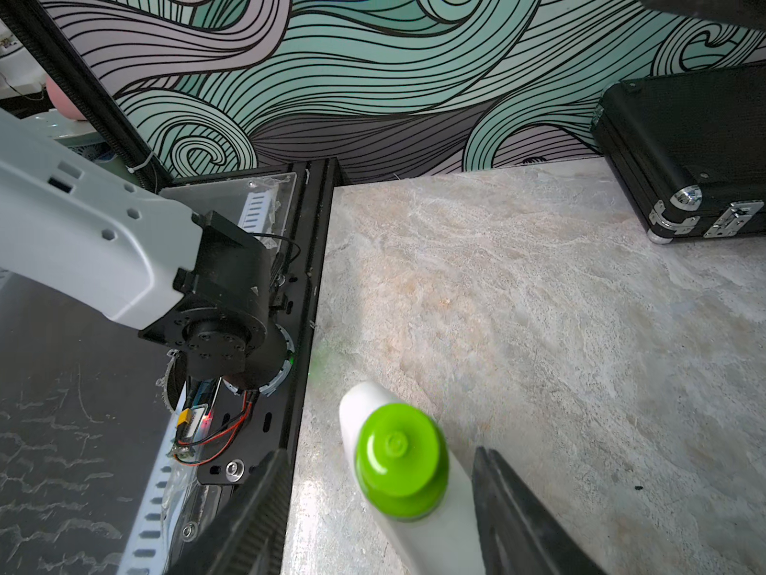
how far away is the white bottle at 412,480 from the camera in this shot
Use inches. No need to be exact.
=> 3 inches
